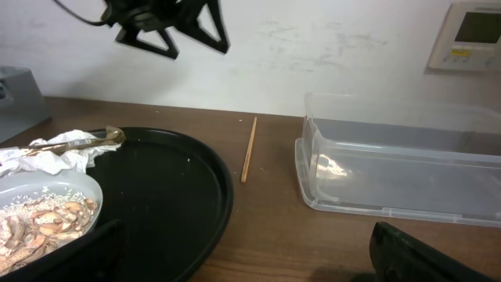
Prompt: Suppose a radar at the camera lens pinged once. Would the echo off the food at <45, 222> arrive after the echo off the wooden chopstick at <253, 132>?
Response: no

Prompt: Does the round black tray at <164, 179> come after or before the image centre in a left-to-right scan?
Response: before

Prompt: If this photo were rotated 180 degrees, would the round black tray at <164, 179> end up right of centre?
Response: yes

